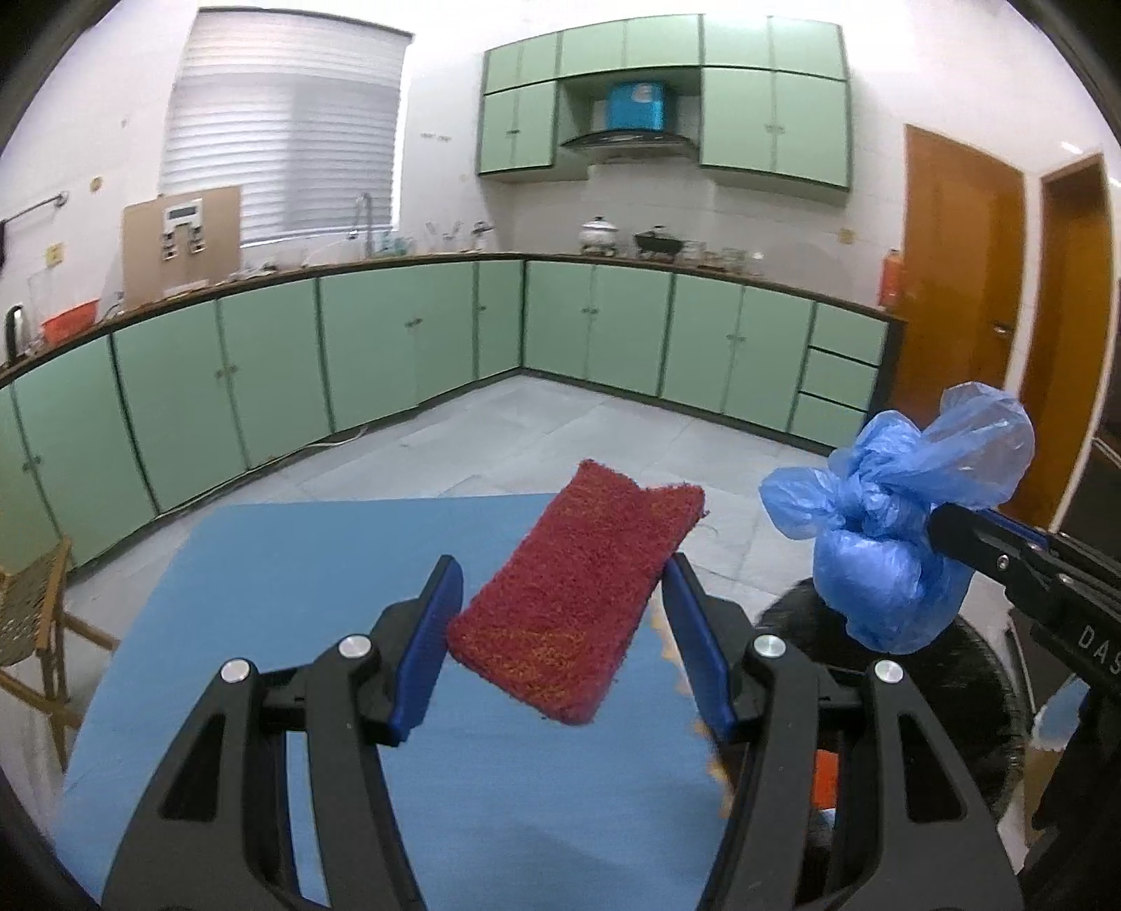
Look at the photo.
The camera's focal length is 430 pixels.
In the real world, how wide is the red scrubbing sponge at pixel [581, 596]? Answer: 3.8 cm
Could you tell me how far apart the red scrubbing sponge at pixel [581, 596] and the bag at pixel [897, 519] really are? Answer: 13.4 cm
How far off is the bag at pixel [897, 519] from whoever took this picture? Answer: 13.4 cm
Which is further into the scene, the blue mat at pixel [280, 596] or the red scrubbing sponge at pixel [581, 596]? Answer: the blue mat
